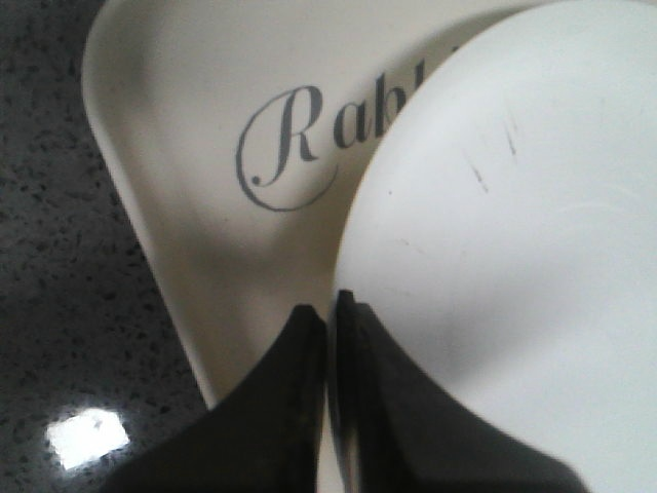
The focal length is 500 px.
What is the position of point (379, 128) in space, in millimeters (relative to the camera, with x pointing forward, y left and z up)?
(149, -15, 28)

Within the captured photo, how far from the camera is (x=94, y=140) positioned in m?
0.132

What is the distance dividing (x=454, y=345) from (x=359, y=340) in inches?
2.60

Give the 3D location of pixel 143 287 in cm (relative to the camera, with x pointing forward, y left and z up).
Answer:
(13.4, 4.9, -1.7)

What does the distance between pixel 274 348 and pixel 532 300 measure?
10.1 centimetres

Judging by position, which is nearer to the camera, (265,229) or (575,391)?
(265,229)

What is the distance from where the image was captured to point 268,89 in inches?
5.57

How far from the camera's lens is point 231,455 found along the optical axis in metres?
0.061

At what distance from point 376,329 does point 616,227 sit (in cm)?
11.1

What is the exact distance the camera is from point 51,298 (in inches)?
5.04

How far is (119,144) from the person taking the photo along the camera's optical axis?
0.124 meters

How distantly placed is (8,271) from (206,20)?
8.2cm

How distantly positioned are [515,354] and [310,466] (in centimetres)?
10.1

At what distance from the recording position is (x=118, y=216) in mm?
133

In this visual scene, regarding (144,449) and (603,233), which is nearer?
(144,449)

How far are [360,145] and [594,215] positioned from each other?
0.280 ft

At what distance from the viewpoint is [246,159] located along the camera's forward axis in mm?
140

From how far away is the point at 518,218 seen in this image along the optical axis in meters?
0.162

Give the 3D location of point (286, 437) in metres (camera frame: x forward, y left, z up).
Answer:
(0.065, 0.005, -0.028)

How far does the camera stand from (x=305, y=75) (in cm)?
14.4

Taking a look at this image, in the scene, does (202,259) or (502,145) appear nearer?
(202,259)
